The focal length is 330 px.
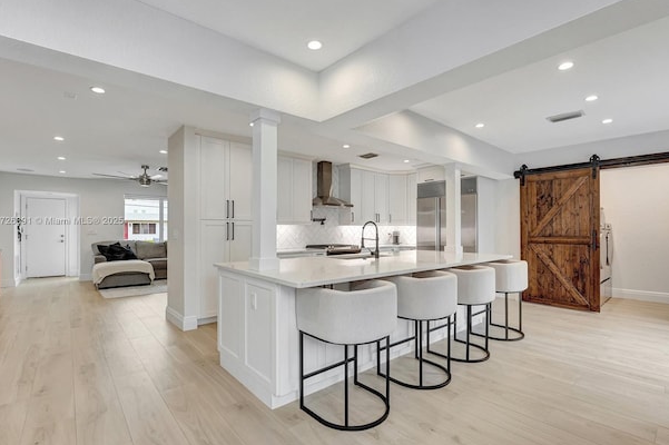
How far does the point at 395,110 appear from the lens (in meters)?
2.72

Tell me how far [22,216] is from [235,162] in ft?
23.5

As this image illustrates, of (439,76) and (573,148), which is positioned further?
(573,148)

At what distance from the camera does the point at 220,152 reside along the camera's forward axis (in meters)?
4.43

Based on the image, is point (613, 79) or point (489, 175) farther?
point (489, 175)

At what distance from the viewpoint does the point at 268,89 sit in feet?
8.51

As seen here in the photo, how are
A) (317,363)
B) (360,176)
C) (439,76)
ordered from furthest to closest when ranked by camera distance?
(360,176) → (317,363) → (439,76)

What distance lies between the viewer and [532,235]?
558 cm

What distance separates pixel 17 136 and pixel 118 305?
2.76 metres

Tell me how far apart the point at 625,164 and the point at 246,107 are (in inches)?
207

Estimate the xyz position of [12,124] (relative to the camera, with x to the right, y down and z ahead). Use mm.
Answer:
(-3862, -1183, 4037)

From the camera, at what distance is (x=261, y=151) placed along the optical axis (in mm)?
2724

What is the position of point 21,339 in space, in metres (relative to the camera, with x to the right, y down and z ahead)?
(-3.39, 1.27, 3.65)

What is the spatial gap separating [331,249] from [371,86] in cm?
358

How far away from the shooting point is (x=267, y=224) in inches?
107

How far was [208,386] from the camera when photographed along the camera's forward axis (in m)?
2.59

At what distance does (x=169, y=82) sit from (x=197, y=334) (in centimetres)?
284

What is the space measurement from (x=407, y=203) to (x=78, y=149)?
236 inches

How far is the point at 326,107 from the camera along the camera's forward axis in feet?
9.39

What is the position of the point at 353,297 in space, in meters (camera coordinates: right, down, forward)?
(0.12, 0.47, 2.08)

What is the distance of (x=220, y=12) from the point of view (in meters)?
2.11

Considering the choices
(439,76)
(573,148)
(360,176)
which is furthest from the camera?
(360,176)

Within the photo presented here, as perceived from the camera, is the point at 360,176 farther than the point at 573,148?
Yes
